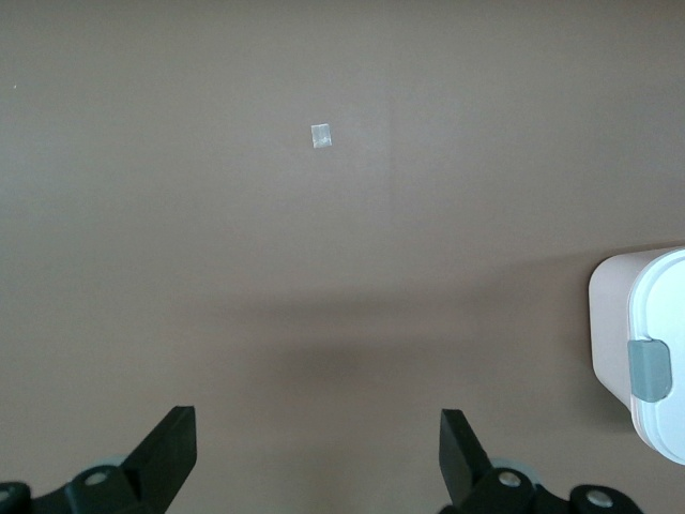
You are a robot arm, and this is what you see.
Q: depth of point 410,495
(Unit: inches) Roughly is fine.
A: Close to 25 inches.
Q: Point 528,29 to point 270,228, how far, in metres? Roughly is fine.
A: 0.42 metres
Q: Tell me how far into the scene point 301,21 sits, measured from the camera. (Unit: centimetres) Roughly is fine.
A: Maybe 53 centimetres.
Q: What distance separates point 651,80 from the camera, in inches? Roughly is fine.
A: I'd estimate 21 inches.
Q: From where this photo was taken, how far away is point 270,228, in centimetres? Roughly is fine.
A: Approximately 58 centimetres.
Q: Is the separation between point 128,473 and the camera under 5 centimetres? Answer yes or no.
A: No
